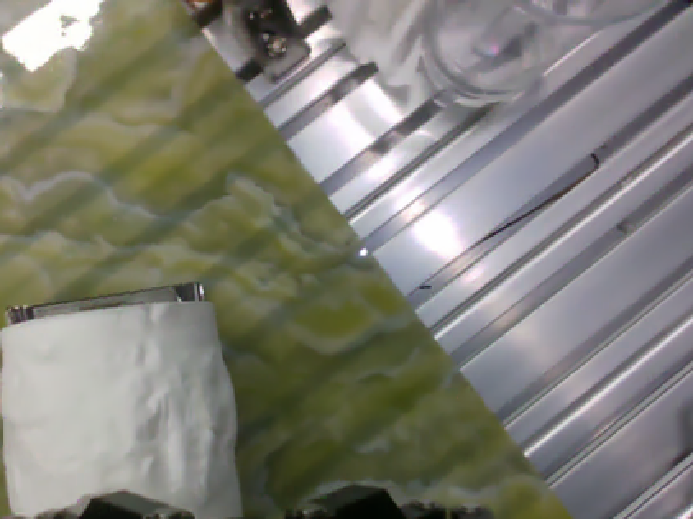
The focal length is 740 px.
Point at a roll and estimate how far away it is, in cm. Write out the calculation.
Location: (117, 417)
Endpoints: (2, 415), (233, 400)
Size in the image = √((233 − 2)² + (415 − 400)²) = 231 px
True size ≈ 9.6 cm
Distance from the camera = focal length × true size ÷ size in the image = 740 × 9.6 ÷ 231 = 30.8 cm
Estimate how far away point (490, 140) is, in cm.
41.8
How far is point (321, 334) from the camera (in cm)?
40.6
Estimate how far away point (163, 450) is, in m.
0.291
